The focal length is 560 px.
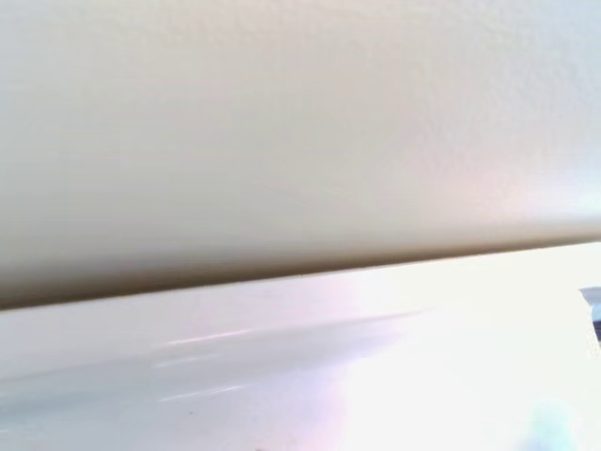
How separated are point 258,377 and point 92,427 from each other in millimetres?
61

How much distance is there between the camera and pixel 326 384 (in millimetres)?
228

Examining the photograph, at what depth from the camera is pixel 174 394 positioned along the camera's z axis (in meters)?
0.21

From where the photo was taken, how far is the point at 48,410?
189mm

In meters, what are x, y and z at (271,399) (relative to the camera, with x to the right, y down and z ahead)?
(-0.014, 0.066, 0.218)

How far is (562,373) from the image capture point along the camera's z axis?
27.6cm

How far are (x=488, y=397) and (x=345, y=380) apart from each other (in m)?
0.07

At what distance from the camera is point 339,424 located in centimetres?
22.6

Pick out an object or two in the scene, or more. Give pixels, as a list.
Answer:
- white back ledge (282, 318)

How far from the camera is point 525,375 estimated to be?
0.27 metres

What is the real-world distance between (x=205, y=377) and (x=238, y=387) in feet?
0.04

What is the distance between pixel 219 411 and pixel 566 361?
17.5 cm

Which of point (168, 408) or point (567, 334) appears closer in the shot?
point (168, 408)

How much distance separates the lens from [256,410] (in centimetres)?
21.5

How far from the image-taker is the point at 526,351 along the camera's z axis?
0.27m

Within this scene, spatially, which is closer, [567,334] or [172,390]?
[172,390]

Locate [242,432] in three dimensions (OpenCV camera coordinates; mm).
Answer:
(-24, 76, 211)
